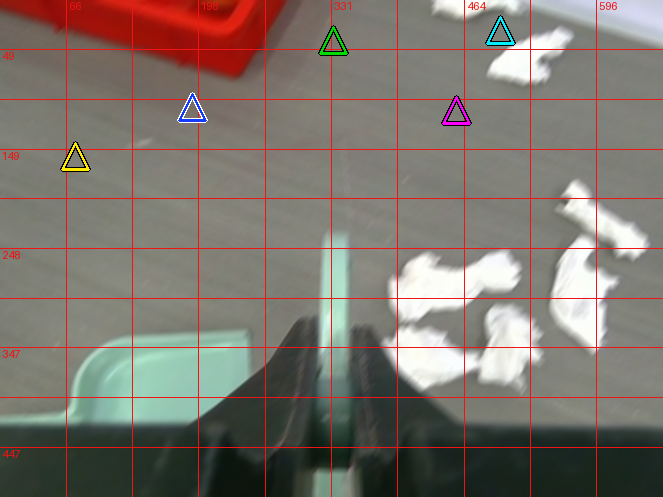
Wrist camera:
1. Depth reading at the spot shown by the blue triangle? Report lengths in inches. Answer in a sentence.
The spot shown by the blue triangle sits about 21 in away.
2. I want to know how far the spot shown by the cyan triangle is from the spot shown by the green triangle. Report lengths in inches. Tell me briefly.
Approximately 7 in.
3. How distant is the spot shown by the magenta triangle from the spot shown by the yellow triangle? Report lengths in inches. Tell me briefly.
Around 15 in, point to point.
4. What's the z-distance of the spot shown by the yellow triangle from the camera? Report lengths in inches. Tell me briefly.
20 in from the camera.
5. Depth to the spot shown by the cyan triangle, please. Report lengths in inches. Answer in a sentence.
The camera is 23 in from the spot shown by the cyan triangle.
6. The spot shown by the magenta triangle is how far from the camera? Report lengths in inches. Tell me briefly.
Depth: 21 in.
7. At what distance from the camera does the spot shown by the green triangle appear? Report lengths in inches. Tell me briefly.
Somewhere near 23 in.
